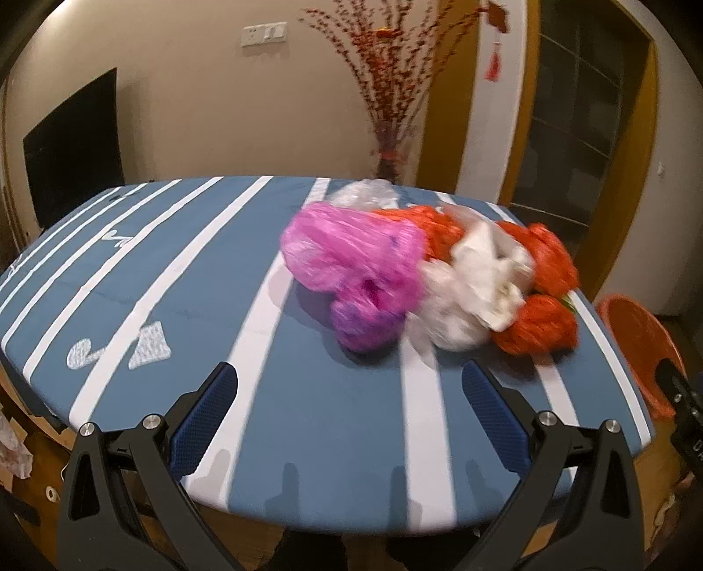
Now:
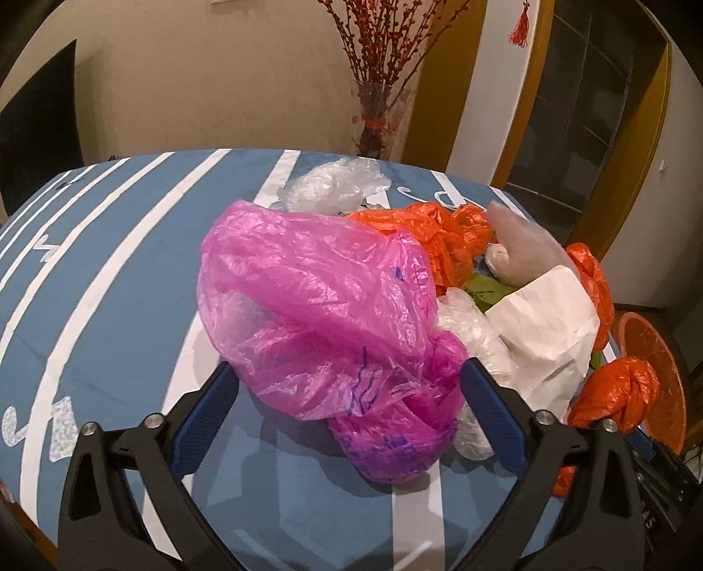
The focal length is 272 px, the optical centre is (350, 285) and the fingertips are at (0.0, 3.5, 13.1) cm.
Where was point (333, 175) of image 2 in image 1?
[360, 189]
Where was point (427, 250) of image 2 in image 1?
[420, 232]
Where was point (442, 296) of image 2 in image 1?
[427, 258]
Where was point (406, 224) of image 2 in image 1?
[406, 216]
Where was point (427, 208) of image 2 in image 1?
[421, 209]
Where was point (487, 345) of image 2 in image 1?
[451, 284]
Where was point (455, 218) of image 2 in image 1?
[443, 216]
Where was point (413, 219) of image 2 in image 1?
[410, 214]
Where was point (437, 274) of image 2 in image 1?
[428, 247]
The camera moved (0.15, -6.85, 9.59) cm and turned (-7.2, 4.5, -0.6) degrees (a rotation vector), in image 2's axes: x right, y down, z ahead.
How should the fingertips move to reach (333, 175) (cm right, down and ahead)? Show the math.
Same point in image 1: (360, 189)
Lens distortion: small
Corrected for the turn = (360, 189) rotated by (7.2, -4.5, 0.6) degrees = (340, 149)
Disparity in y = 149 − 175 = -26 px
Pixels from centre = 149 − 285 = -136 px
Depth = (focal length × move down − pixels from centre × move ahead) / disparity = (272 × (-6.85) − (-136) × 9.59) / (-26) = (-1863.2 − (-1304.24)) / (-26) = -558.96 / (-26) = 21.5 cm
Right of the camera ≈ -1.4 cm
Down from the camera ≈ -9.2 cm
Offset = (right, down, depth) − fingertips = (-1.4, -9.2, 21.5) − (0.0, 3.5, 13.1) = (-1.4, -12.7, 8.4) cm
Would closing now pinch that exact spot? no
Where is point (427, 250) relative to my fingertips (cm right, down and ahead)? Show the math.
Same point in image 1: (420, 232)
Lens distortion: small
Corrected for the turn = (420, 232) rotated by (7.2, -4.5, 0.6) degrees = (400, 197)
Disparity in y = 197 − 250 = -53 px
Pixels from centre = 197 − 285 = -88 px
Depth = (focal length × move down − pixels from centre × move ahead) / disparity = (272 × (-6.85) − (-88) × 9.59) / (-53) = (-1863.2 − (-843.92)) / (-53) = -1019.28 / (-53) = 19.2 cm
Right of the camera ≈ 5.6 cm
Down from the camera ≈ -2.5 cm
Offset = (right, down, depth) − fingertips = (5.6, -2.5, 19.2) − (0.0, 3.5, 13.1) = (5.6, -6.0, 6.1) cm
Would closing now pinch that exact spot? no
